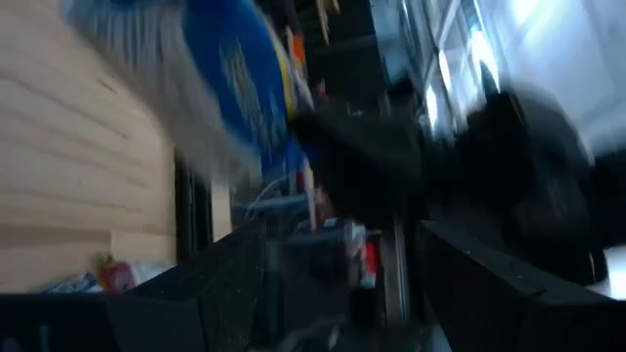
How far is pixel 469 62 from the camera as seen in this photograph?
152.16 inches

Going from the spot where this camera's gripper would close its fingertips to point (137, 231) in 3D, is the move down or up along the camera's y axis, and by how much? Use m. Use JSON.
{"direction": "down", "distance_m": 0.042}

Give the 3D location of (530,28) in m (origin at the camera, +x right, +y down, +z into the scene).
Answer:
(2.212, -1.546, 3.215)

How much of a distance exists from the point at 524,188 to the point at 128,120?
0.412m

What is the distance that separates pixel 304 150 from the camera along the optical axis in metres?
0.166

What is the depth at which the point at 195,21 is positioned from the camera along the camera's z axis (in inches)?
5.29

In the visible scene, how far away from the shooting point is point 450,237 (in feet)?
0.286

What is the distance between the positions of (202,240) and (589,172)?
1.551ft

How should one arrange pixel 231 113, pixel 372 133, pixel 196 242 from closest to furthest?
pixel 231 113
pixel 372 133
pixel 196 242

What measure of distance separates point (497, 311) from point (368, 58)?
14.524 feet

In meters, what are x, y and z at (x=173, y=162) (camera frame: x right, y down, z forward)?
(-0.210, -0.025, 0.469)

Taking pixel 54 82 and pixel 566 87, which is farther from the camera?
pixel 566 87

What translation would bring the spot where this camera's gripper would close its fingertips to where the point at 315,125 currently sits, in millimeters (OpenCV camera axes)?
(-10, -46, 49)

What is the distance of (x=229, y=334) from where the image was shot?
7.3 cm

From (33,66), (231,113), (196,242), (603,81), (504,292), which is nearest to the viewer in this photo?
(504,292)

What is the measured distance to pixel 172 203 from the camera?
1.471ft

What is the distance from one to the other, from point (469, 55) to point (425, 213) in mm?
4395

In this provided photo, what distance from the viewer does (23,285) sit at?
24.0cm

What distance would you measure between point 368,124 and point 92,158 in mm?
297

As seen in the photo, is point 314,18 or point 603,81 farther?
point 314,18

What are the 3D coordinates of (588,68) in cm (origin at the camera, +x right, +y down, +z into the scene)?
(241.0, -97.5, 276.5)

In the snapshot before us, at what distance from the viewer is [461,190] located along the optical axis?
0.570 ft

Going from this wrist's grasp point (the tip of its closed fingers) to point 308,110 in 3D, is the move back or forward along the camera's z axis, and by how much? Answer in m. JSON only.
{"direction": "forward", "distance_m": 0.049}

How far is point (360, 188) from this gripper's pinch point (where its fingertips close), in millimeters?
65

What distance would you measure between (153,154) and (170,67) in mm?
324

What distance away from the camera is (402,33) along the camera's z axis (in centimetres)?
420.3

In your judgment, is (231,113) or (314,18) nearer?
(231,113)
